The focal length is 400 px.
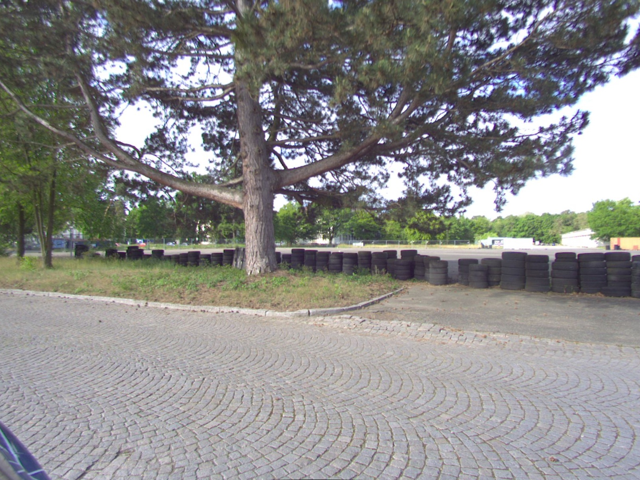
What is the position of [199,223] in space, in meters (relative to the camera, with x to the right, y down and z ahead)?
(-5.50, -0.73, 18.26)

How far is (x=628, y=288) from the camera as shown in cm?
1057

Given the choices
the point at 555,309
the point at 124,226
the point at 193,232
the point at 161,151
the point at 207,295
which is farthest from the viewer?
the point at 124,226

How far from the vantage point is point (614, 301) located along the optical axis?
31.1 feet

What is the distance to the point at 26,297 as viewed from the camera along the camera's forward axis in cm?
1131

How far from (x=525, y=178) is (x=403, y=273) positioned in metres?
7.17

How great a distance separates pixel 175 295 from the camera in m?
10.0

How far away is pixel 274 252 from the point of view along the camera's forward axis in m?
12.1

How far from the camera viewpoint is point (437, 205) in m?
15.8

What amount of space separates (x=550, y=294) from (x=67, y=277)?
1550cm

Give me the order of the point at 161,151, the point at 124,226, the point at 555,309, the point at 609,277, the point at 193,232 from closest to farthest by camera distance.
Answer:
the point at 555,309 < the point at 609,277 < the point at 161,151 < the point at 193,232 < the point at 124,226

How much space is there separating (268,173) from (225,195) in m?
1.97

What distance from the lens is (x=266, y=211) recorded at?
1183 centimetres

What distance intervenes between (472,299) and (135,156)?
12.6m

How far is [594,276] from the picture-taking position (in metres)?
11.3

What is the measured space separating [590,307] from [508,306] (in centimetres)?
169

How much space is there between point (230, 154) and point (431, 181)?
7786 mm

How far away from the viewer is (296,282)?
418 inches

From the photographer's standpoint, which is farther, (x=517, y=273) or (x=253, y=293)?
(x=517, y=273)

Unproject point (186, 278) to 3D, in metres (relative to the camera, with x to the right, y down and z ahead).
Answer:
(-4.33, 1.22, 12.92)

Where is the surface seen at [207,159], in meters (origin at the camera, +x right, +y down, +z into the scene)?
(-4.62, -3.24, 16.40)

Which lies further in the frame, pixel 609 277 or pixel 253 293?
pixel 609 277
